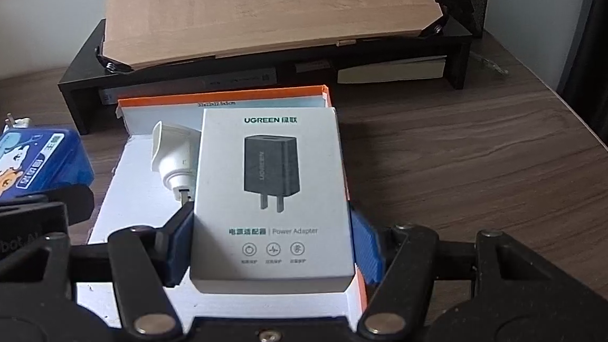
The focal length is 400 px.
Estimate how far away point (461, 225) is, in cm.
29.8
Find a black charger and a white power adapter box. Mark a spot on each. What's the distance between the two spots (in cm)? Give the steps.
Black charger: at (272, 168), depth ≈ 13.7 cm
White power adapter box: at (272, 213), depth ≈ 12.6 cm
Gap in the image plane ≈ 1.3 cm
Depth gap = 13.7 - 12.6 = 1.1 cm
Distance = sqrt(gap in the image plane^2 + depth gap^2) = sqrt(1.3^2 + 1.1^2) = 1.7 cm
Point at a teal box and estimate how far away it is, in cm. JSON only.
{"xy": [28, 161], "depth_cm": 16.4}
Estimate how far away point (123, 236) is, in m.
0.092
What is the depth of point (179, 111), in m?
0.411
